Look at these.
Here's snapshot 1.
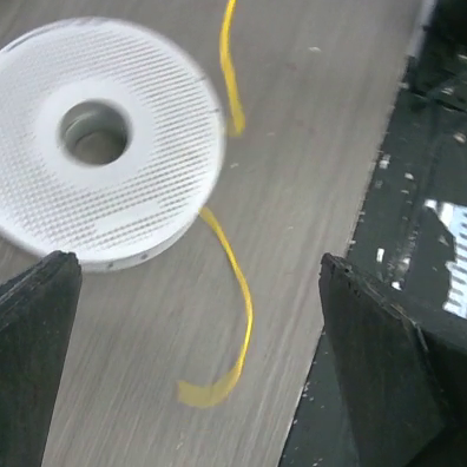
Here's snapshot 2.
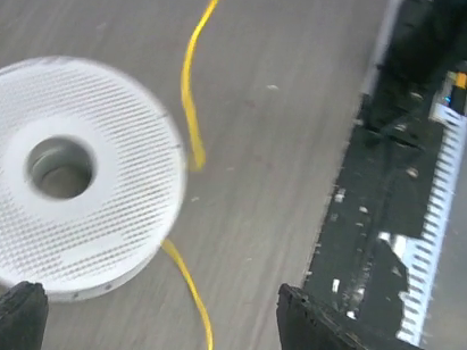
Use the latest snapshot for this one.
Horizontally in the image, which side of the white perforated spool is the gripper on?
right
